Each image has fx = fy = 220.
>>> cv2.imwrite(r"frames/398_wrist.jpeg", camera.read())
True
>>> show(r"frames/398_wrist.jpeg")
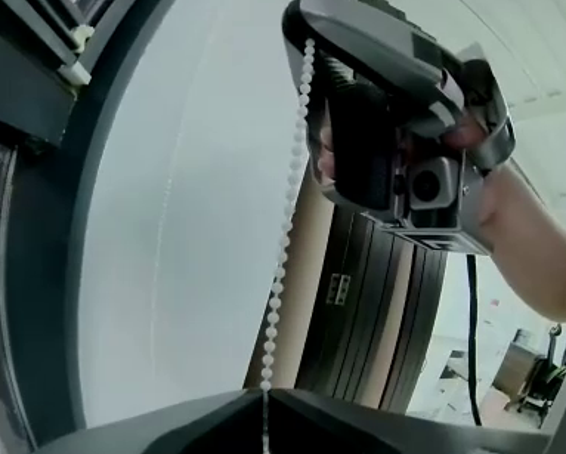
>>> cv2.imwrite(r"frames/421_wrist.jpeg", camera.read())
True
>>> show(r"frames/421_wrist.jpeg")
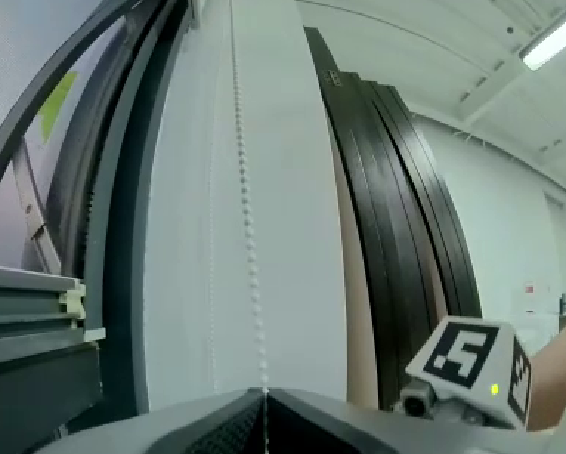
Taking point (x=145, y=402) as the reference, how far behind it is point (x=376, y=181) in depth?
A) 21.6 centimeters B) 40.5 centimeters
A) 21.6 centimeters
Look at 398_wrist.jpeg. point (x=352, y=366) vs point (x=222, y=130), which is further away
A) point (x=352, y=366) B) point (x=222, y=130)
A) point (x=352, y=366)
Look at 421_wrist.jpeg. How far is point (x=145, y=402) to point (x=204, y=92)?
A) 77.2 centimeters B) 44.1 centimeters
B) 44.1 centimeters
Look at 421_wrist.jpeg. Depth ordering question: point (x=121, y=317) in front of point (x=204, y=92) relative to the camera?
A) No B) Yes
B) Yes
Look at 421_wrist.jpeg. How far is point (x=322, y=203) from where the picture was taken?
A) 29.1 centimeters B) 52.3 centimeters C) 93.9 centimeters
A) 29.1 centimeters
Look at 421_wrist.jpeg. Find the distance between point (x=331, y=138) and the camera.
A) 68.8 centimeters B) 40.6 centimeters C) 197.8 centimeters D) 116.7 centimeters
B) 40.6 centimeters
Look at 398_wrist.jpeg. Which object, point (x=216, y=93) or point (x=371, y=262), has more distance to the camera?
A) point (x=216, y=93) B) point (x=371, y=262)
B) point (x=371, y=262)
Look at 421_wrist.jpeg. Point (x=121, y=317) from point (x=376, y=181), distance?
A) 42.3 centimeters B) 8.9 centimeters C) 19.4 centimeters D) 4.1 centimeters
A) 42.3 centimeters
